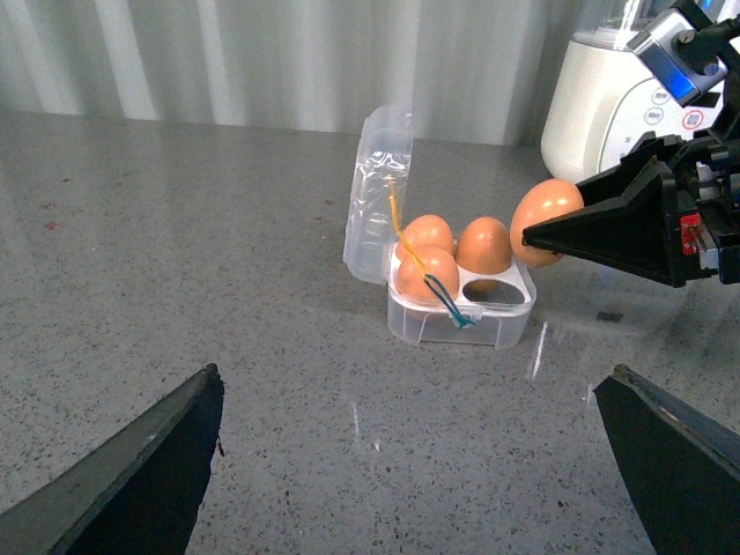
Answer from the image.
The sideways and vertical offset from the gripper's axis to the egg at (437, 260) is 0.036 metres right and 0.067 metres down.
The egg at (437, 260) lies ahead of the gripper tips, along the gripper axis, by 0.189 metres.
